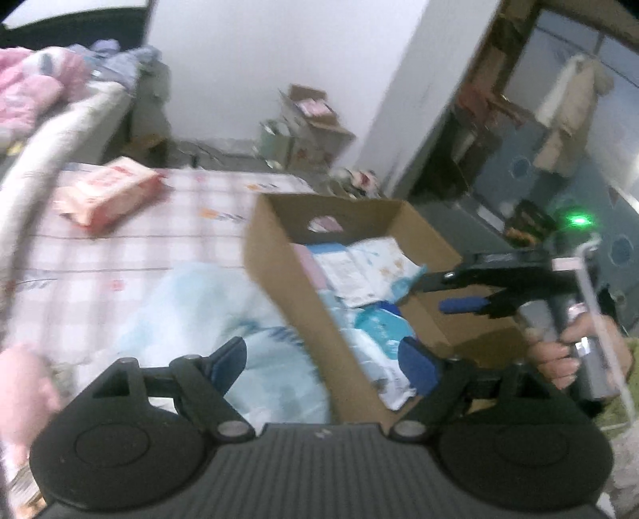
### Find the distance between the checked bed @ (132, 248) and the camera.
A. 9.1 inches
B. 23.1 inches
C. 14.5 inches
C

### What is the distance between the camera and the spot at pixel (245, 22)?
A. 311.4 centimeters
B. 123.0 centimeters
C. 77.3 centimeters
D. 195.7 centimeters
B

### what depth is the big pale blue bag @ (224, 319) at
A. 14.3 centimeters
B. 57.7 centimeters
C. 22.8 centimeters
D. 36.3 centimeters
C

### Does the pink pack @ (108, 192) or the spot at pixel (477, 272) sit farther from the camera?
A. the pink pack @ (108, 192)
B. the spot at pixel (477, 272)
A

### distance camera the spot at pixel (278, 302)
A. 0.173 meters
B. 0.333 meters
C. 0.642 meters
B

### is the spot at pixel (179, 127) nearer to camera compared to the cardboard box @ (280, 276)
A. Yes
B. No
B

